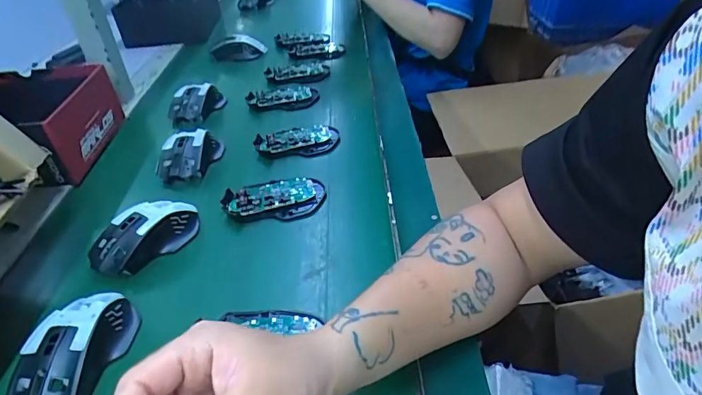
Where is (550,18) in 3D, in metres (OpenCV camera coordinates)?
(0.980, -0.879, 2.162)

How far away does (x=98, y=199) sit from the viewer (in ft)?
2.231

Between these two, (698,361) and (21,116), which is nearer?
(698,361)

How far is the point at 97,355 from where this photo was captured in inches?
13.67

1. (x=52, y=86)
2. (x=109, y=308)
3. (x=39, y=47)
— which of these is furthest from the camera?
(x=39, y=47)

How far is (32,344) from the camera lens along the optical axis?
0.346m

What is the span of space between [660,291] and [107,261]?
17.56 inches

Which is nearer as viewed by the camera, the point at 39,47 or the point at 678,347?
the point at 678,347

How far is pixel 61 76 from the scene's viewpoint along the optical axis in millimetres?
642

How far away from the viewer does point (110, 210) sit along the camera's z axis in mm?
693

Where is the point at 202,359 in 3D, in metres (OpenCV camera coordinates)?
(-0.075, 0.082, 0.222)

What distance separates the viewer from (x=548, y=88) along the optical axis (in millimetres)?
1045

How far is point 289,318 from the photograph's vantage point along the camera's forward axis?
0.380 m

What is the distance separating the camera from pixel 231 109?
723 mm

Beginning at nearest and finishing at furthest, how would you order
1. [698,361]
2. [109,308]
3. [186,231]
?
[698,361]
[109,308]
[186,231]

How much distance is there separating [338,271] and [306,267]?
32mm

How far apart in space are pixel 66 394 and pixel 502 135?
3.220 feet

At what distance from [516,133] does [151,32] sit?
0.921 metres

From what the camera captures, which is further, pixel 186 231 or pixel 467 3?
pixel 467 3

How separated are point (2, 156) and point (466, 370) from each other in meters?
0.413

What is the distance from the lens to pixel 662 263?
0.780ft

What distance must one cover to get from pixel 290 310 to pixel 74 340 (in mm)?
168

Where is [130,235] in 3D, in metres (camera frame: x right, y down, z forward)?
(-0.217, 0.037, 0.433)
